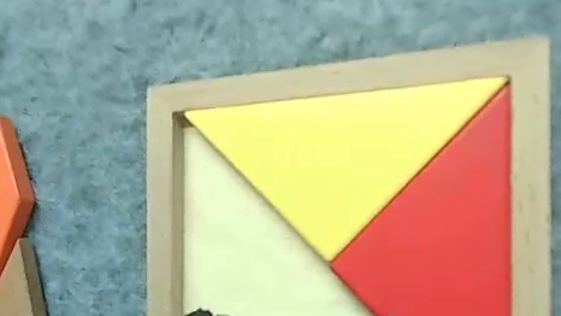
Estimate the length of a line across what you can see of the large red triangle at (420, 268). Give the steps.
True size: about 4.8 cm
Edge pixels: (332, 268), (509, 268)
Size in pixels = 509 - 332 = 177 px
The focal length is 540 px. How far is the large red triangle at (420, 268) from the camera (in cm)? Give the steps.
Distance = focal length * true size / size in pixels = 540 * 4.8 / 177 = 14.6 cm
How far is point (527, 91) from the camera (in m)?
0.144
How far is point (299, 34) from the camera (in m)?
0.176
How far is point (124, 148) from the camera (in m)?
0.199
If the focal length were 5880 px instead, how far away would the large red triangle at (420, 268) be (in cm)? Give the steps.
Distance = focal length * true size / size in pixels = 5880 * 4.8 / 177 = 159.5 cm
